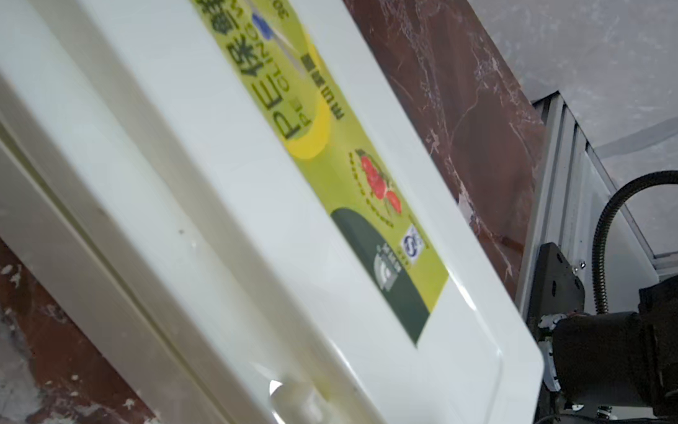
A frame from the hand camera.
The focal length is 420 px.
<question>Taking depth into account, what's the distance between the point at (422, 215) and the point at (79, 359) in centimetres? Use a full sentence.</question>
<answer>A straight line from the point at (422, 215) to the point at (79, 359) would be 12.7 cm long.</answer>
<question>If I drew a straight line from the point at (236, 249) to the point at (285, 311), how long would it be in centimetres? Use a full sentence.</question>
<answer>A straight line from the point at (236, 249) to the point at (285, 311) would be 1.7 cm long.</answer>
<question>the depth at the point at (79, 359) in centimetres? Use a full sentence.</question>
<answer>The point at (79, 359) lies at roughly 13.8 cm from the camera.</answer>
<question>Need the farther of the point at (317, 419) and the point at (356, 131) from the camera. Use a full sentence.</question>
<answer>Of the point at (317, 419) and the point at (356, 131), the one with the larger depth is the point at (356, 131).</answer>
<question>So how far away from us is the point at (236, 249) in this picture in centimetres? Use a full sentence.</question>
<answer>The camera's distance to the point at (236, 249) comes out to 8.8 cm.</answer>
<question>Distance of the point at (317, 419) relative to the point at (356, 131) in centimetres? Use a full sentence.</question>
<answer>The 3D distance between the point at (356, 131) and the point at (317, 419) comes to 7.2 cm.</answer>
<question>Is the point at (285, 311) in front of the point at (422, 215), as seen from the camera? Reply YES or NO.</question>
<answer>YES</answer>
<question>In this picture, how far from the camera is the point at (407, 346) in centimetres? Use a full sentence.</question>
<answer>In this image, the depth of the point at (407, 346) is roughly 10.8 cm.</answer>
